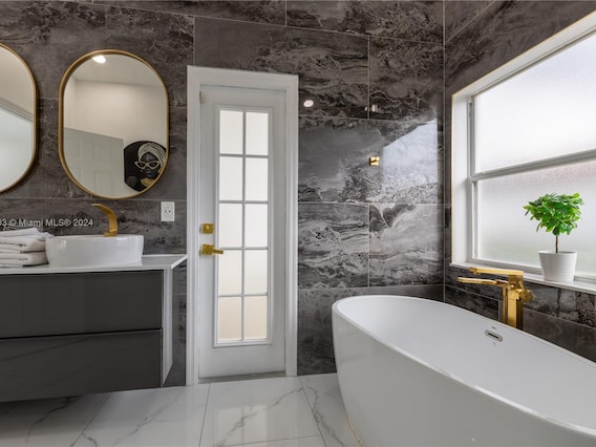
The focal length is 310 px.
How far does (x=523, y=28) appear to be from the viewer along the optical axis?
5.52 feet

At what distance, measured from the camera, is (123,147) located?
185 cm

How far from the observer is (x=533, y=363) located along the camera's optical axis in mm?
1320

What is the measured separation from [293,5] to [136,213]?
1717 mm

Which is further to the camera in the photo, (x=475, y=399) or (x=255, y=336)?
(x=255, y=336)

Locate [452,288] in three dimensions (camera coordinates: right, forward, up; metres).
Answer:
(1.11, 2.20, -0.46)

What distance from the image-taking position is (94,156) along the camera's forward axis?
5.97 ft

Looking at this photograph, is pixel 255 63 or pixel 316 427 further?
pixel 255 63

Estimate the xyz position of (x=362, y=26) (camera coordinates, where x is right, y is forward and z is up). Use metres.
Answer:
(0.45, 2.17, 1.39)

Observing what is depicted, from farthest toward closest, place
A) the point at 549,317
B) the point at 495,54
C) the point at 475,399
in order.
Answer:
1. the point at 495,54
2. the point at 549,317
3. the point at 475,399

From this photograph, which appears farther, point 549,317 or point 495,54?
point 495,54

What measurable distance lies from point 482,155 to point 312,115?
1.21m

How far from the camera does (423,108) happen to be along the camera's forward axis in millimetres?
2274

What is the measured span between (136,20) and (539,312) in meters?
2.84

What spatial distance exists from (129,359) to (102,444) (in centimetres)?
39

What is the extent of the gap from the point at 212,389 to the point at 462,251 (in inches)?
76.1

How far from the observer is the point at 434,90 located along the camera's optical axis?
2.29 m

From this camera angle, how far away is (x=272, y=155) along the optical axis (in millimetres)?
2111

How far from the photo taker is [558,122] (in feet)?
5.27

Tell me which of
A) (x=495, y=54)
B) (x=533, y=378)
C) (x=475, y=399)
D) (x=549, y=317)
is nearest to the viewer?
(x=475, y=399)

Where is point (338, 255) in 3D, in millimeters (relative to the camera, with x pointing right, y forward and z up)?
(280, 2134, -222)

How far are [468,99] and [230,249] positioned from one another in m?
2.00

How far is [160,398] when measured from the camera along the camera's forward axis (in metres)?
1.81
